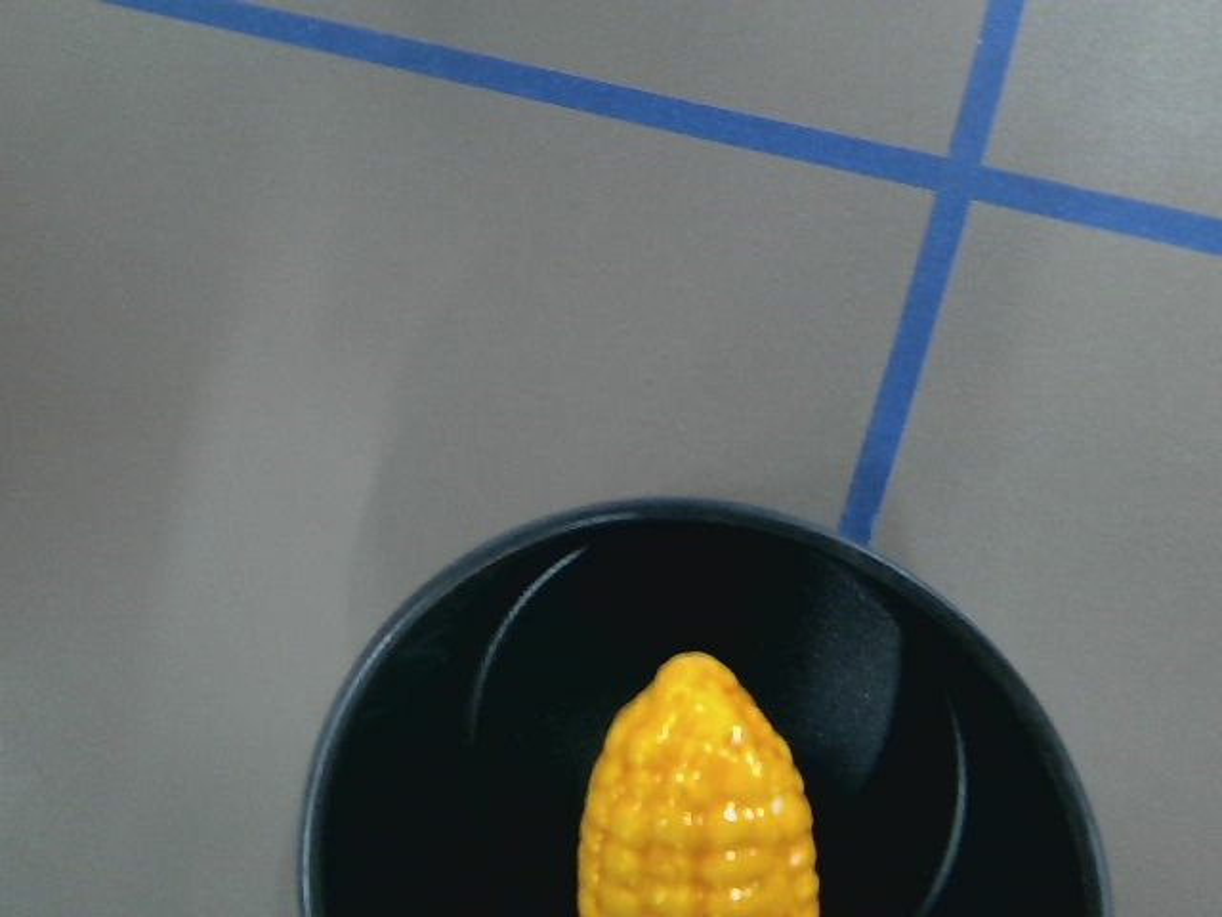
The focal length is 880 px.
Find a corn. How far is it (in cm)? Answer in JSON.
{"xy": [697, 810], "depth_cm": 17.9}
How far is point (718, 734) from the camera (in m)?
0.184
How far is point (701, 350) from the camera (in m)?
0.270
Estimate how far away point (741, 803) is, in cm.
18.0
